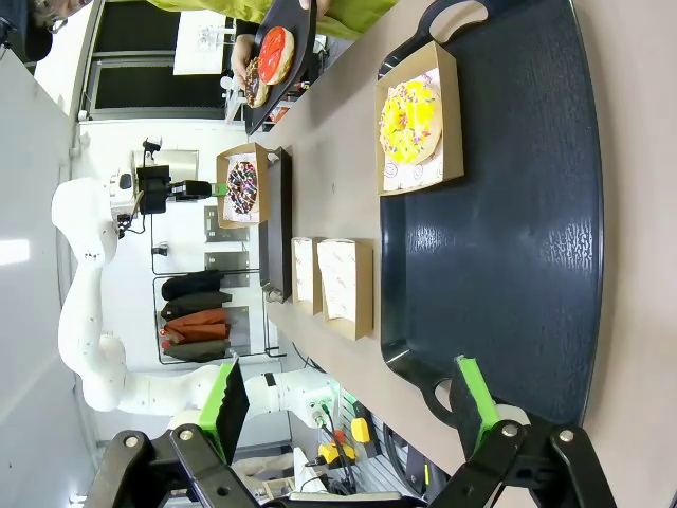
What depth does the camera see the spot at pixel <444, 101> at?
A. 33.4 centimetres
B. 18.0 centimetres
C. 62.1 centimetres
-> A. 33.4 centimetres
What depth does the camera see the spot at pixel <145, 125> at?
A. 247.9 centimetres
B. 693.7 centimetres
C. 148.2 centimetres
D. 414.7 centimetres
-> D. 414.7 centimetres
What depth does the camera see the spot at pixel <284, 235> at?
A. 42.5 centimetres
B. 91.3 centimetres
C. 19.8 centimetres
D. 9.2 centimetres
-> B. 91.3 centimetres
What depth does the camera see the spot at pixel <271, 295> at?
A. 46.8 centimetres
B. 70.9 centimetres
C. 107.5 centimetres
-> C. 107.5 centimetres
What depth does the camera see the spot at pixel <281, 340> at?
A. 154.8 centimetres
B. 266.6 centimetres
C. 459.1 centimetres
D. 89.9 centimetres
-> C. 459.1 centimetres
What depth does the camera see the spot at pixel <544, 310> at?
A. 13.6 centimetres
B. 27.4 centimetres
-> B. 27.4 centimetres
